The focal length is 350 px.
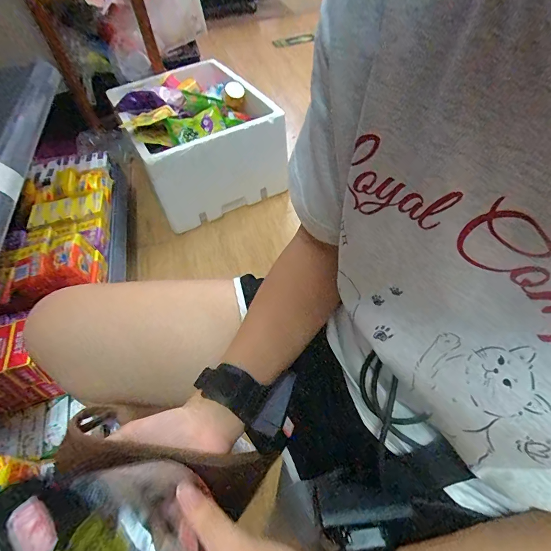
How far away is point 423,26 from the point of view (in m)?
0.180

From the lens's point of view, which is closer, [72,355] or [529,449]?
[529,449]

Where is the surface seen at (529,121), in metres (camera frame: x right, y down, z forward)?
(0.112, -0.068, 0.155)

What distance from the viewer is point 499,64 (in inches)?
6.28

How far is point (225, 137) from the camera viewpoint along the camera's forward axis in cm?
101.6

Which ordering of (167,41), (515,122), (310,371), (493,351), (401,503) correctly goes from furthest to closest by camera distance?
(167,41)
(310,371)
(401,503)
(493,351)
(515,122)

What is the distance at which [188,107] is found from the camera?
114.6 cm

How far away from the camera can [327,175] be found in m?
0.290

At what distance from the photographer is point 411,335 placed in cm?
24.2

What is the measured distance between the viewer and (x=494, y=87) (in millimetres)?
163

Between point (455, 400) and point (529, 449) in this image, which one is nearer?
point (529, 449)

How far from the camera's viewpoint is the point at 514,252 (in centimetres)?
18.5

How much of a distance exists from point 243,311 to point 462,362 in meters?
0.238

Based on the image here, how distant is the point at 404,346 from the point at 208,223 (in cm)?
100.3

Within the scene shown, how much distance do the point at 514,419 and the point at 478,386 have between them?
0.023m

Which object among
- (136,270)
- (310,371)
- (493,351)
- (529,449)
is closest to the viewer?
(529,449)

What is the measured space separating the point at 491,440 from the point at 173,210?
3.303 ft

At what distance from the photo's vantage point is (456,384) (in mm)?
211

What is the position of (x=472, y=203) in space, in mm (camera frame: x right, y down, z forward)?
(107, -39, 190)

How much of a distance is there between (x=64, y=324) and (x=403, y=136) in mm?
401

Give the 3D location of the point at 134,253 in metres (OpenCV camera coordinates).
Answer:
(-0.437, -0.069, 1.080)

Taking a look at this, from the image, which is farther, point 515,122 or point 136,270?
point 136,270

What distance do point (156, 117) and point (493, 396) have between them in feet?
3.659
